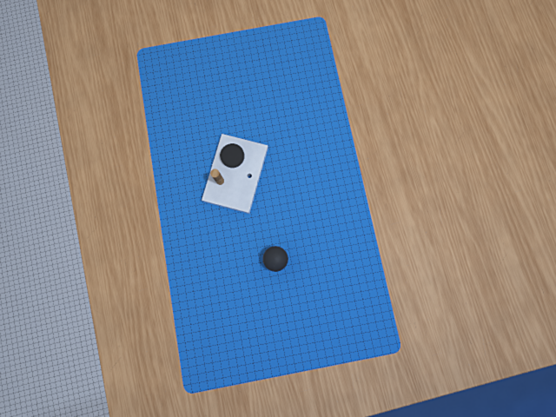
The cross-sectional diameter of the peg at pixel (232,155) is 43mm.
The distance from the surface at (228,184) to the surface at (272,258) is 152mm.
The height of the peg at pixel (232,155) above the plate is 8mm.
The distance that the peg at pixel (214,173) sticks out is 55mm.
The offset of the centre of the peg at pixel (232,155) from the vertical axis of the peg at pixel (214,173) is 49mm.
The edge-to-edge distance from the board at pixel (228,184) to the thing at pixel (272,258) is 71mm.
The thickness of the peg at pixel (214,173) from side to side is 14mm.
